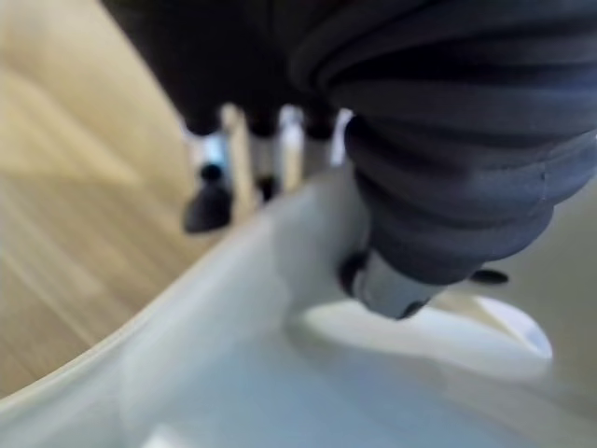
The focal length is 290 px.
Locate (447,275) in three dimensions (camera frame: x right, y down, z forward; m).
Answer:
(0.041, 0.010, 0.085)

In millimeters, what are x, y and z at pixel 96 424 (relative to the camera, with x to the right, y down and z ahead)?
(-82, 72, 114)

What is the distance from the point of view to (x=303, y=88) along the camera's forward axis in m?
0.07

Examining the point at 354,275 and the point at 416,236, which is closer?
the point at 416,236

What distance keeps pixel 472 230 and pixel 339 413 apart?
0.412 feet

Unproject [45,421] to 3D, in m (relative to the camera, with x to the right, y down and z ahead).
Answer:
(-0.094, 0.065, 0.104)

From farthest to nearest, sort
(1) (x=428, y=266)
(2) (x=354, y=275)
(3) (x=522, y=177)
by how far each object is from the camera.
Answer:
(2) (x=354, y=275) → (1) (x=428, y=266) → (3) (x=522, y=177)

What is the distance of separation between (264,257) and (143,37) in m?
0.07

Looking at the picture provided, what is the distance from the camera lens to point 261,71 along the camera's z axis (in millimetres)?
85

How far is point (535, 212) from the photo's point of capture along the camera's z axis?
69 mm

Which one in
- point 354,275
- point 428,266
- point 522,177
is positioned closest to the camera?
point 522,177

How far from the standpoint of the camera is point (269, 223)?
106 millimetres

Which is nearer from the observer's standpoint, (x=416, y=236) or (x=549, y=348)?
(x=416, y=236)

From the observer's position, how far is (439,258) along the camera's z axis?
0.08 metres

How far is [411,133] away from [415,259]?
0.04 m

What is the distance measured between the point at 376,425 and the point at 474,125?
0.16 meters

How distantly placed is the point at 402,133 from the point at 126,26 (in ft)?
0.25

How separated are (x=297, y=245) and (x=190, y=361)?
0.229 ft

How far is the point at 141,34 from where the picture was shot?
0.08 metres

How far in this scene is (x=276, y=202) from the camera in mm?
103

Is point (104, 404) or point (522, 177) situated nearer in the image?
point (522, 177)

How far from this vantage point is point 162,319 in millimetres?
109

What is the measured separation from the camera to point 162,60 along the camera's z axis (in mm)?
84
